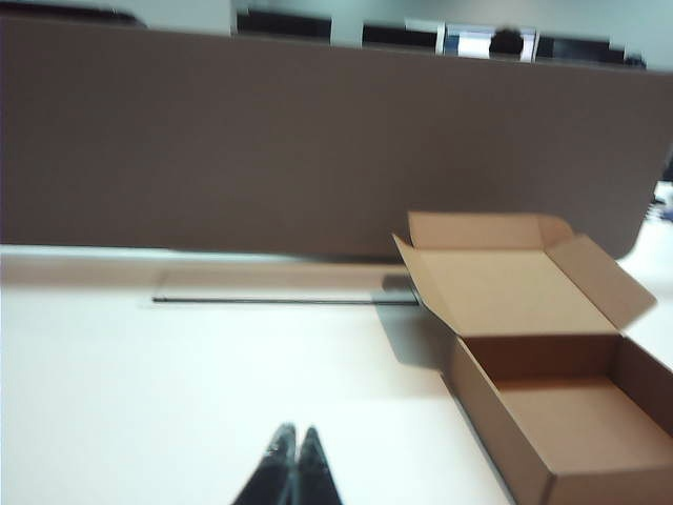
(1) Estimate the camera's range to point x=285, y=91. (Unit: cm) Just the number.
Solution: 66.3
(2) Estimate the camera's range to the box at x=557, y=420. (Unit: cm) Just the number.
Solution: 49.2
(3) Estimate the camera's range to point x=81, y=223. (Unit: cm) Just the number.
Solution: 71.6
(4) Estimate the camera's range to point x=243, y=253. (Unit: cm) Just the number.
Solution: 76.9
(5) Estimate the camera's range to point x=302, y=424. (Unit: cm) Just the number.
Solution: 46.0
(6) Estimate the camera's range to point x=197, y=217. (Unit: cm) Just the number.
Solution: 73.1
